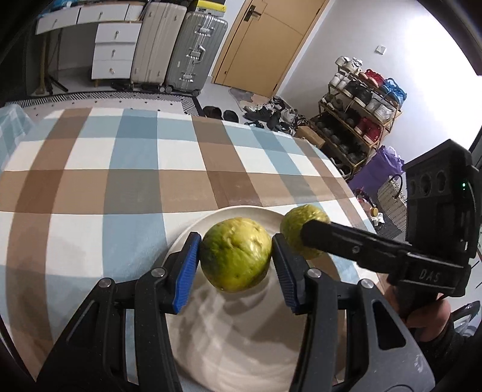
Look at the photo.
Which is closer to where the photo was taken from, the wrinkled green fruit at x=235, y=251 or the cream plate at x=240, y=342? the wrinkled green fruit
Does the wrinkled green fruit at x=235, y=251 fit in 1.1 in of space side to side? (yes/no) no
